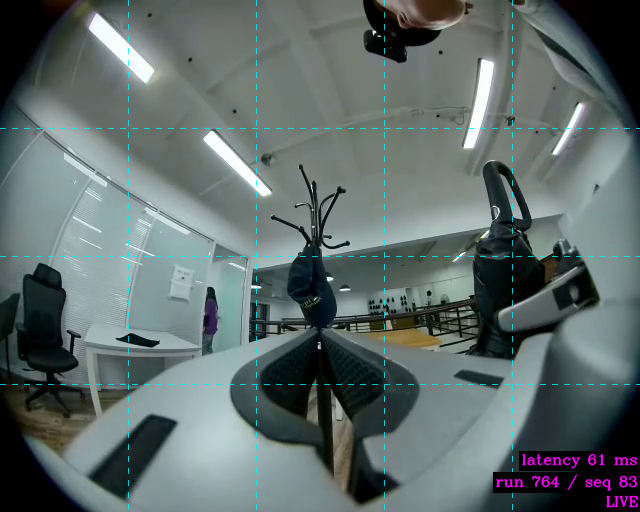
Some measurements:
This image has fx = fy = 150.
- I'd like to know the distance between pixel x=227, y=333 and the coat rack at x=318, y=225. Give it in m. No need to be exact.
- That's roughly 3.5 meters.
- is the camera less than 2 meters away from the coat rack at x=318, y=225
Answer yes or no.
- Yes
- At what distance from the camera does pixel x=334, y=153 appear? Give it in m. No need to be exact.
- Around 2.4 meters.
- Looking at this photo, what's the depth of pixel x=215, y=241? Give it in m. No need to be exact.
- Around 2.6 meters.
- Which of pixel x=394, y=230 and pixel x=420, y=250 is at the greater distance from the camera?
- Pixel x=420, y=250 is further away.
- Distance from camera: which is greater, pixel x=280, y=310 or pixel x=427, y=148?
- The farther one is pixel x=280, y=310.
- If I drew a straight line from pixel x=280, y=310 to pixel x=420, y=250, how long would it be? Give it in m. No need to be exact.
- Straight line: 6.5 meters.
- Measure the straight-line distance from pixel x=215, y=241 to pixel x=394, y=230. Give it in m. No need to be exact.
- Just about 3.5 meters.
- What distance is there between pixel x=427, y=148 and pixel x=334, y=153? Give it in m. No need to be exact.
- Close to 1.8 meters.
